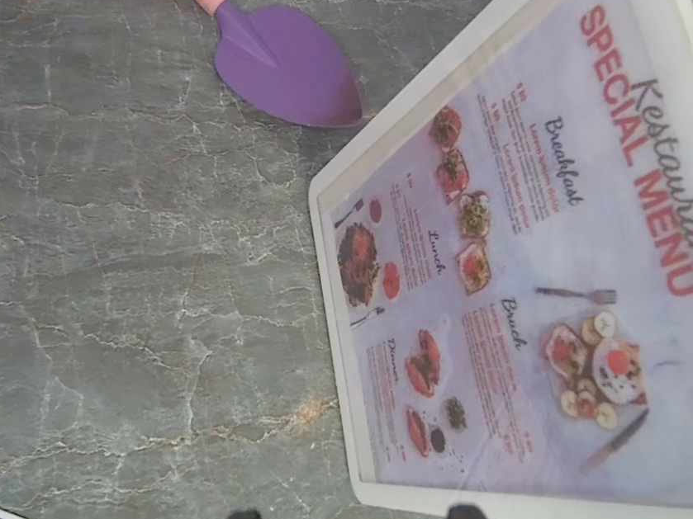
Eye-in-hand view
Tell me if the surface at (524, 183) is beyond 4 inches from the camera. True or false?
true

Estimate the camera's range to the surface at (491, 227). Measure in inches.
8.1 inches

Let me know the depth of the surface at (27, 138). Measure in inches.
12.2 inches

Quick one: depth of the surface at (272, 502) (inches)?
11.6 inches

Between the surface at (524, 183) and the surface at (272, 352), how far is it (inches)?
6.8 inches

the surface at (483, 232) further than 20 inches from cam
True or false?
false

